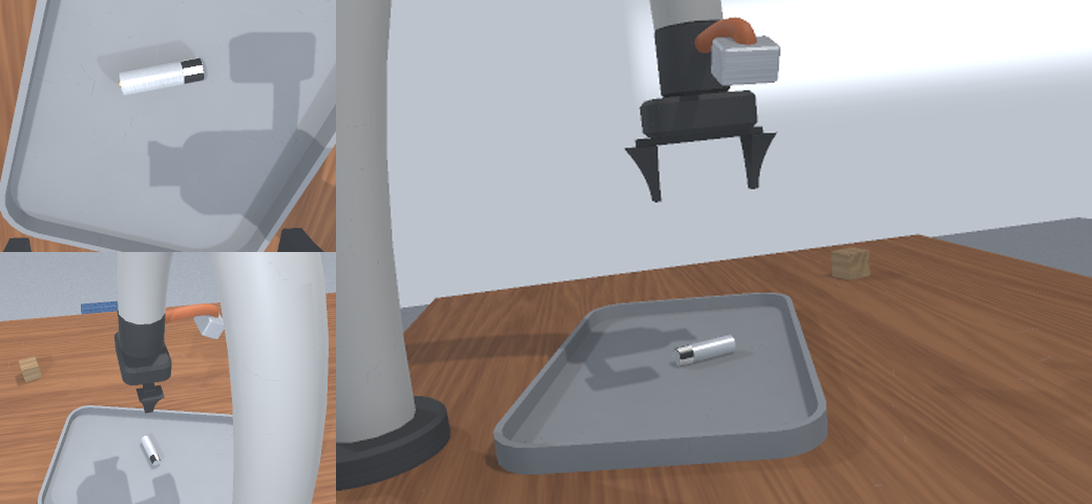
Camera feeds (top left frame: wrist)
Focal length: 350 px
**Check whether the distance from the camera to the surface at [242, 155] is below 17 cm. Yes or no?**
No.

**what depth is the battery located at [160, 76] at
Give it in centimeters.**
20.8

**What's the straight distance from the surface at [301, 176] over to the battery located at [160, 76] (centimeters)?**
12.8

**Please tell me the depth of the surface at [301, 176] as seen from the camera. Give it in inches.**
10.3

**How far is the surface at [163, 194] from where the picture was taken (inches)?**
10.6

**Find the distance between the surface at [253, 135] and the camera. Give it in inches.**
10.0

